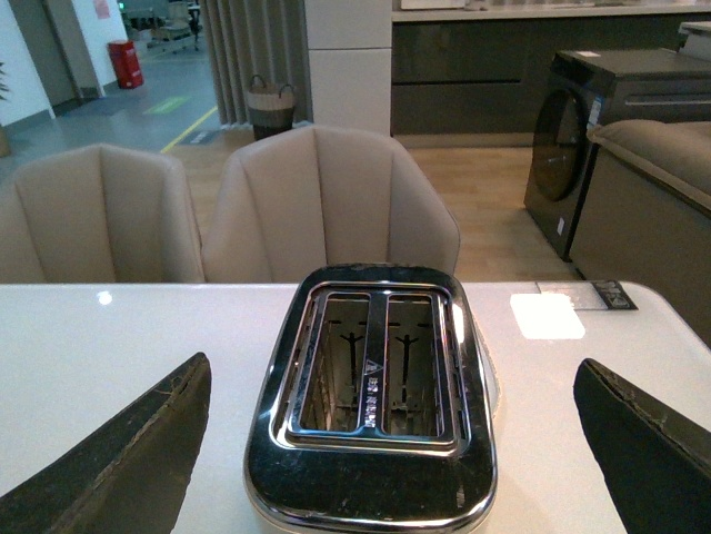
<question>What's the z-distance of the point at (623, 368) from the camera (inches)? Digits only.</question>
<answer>22.5</answer>
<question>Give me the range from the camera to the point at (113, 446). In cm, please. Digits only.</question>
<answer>7.0</answer>
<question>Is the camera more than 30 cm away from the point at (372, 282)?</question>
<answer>yes</answer>
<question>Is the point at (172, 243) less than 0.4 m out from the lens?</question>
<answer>no</answer>
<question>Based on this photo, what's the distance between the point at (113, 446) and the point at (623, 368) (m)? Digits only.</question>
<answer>0.642</answer>
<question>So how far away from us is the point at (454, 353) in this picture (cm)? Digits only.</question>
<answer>32.6</answer>
